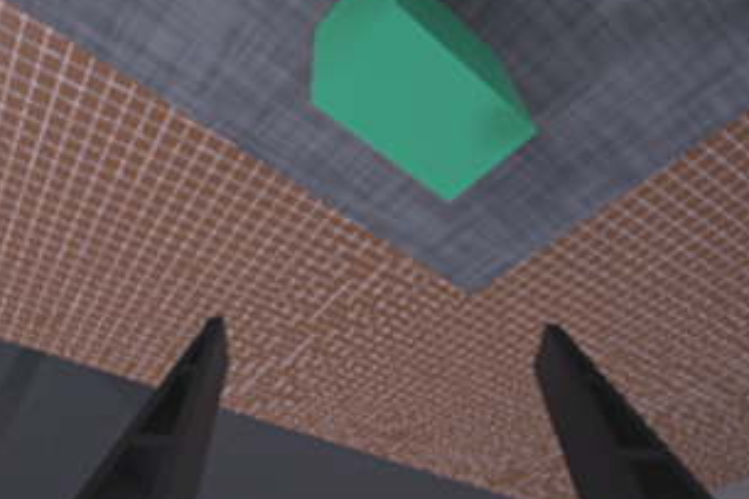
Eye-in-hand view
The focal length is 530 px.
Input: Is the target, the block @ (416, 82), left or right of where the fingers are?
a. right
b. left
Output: a.
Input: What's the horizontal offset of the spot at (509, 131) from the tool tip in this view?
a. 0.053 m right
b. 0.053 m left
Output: a.
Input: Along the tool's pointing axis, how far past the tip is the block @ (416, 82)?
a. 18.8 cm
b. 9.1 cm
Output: b.
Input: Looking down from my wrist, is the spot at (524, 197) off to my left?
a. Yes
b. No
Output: b.
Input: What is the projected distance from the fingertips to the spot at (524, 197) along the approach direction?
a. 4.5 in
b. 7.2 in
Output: b.
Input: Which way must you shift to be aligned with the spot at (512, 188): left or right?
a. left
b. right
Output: b.
